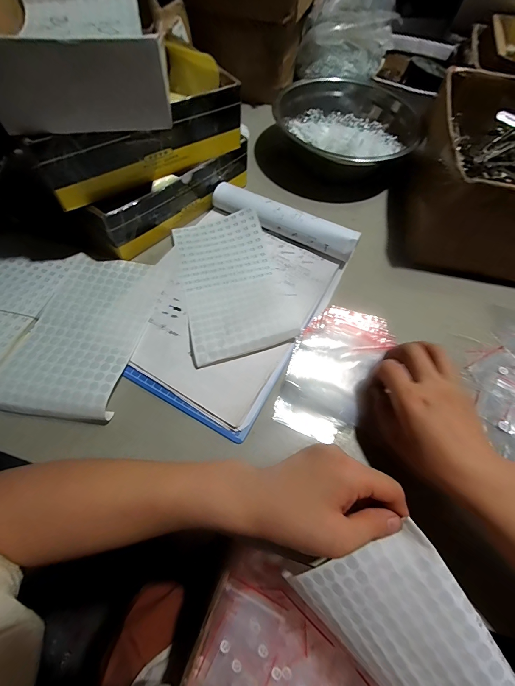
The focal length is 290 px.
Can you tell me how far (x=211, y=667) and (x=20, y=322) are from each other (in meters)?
0.424

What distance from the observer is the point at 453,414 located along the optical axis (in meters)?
0.252

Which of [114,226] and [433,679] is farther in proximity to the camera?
[114,226]

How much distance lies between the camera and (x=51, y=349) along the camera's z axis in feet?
1.053

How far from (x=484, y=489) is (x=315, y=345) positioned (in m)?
0.197

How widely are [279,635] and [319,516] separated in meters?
0.191

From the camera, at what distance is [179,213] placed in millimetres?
418

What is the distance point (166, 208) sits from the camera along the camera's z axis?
1.290ft

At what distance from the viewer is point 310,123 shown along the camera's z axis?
21.20 inches

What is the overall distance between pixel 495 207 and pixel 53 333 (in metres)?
0.537

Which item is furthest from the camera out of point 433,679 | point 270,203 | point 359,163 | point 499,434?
point 359,163

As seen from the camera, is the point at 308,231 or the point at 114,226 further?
the point at 308,231

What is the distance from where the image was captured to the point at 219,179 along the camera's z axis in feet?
1.424

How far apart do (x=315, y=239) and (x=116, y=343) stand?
28.8cm

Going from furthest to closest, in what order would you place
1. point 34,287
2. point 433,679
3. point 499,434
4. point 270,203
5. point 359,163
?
point 359,163 → point 270,203 → point 34,287 → point 499,434 → point 433,679

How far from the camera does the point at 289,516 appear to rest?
8.63 inches

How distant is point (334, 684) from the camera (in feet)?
0.937

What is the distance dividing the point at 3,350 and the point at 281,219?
0.372m

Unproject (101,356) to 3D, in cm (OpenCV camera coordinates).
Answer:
(-17.0, 1.5, 32.0)

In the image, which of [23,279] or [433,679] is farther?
[23,279]

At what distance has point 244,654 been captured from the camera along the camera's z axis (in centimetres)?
30.2

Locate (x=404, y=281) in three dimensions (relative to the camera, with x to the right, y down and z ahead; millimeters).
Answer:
(214, -90, 428)

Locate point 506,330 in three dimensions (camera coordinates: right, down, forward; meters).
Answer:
(0.331, -0.017, 0.391)
